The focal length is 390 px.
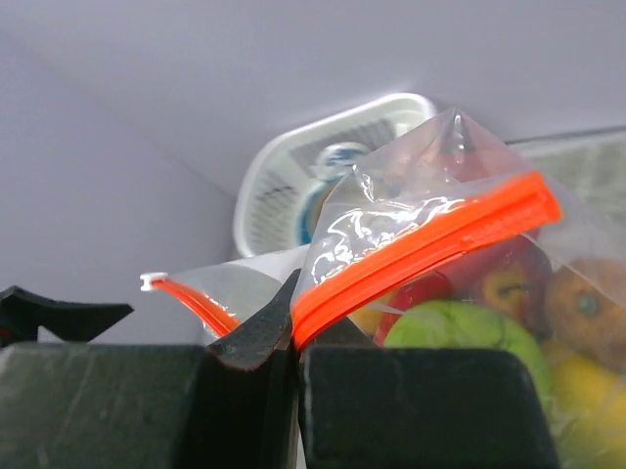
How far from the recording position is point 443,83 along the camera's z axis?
0.621 meters

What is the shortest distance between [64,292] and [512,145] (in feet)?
2.838

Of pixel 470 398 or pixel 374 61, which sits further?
pixel 374 61

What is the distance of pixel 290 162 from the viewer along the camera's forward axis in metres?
0.861

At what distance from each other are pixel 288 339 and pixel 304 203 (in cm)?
82.7

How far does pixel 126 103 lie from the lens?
80.7cm

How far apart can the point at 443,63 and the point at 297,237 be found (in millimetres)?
448

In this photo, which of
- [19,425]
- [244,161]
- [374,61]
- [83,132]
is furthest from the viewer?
[244,161]

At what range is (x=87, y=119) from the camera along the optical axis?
78.3 cm

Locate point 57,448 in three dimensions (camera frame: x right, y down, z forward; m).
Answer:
(-0.020, 0.017, 0.029)

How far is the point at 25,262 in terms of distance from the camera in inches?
26.30

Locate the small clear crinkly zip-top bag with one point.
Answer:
[429,219]

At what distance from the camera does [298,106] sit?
0.739m

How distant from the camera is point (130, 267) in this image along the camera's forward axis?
2.686 ft

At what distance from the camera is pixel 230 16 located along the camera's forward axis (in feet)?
1.938

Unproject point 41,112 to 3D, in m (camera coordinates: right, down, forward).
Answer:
(-0.526, -0.226, 0.717)

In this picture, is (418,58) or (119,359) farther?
(418,58)

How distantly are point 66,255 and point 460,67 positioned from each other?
2.522ft
